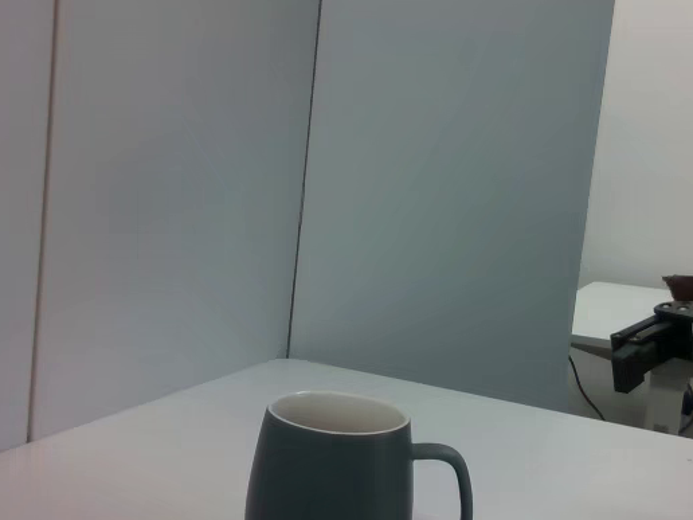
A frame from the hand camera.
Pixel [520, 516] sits 0.551 meters from the camera.
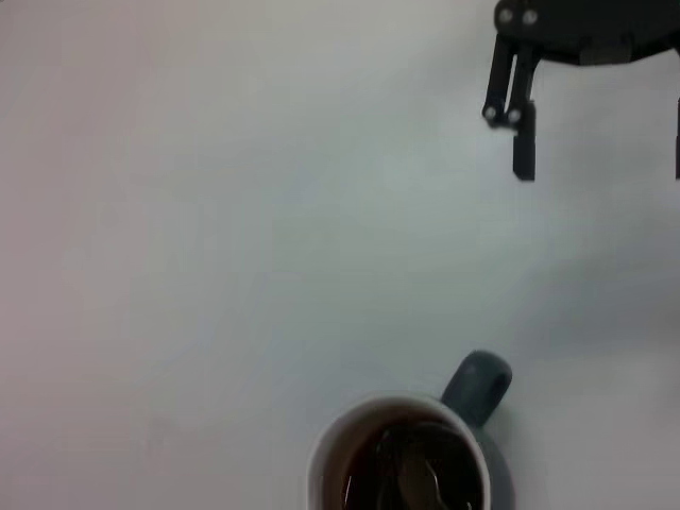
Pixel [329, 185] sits 0.438 meters from the camera.
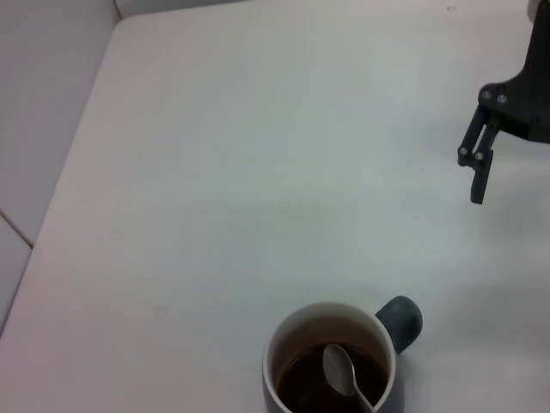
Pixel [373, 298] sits 0.425 meters from the camera.
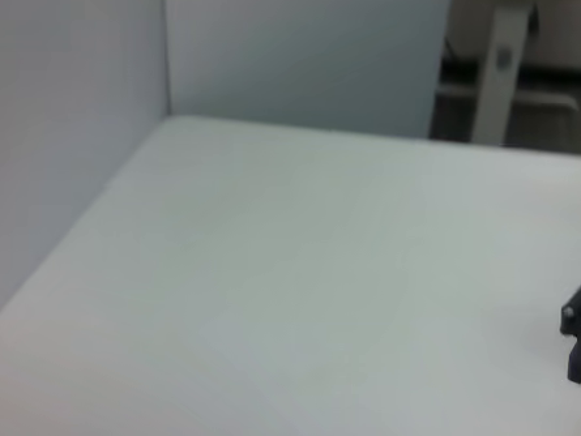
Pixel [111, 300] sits 0.604 meters from the camera.
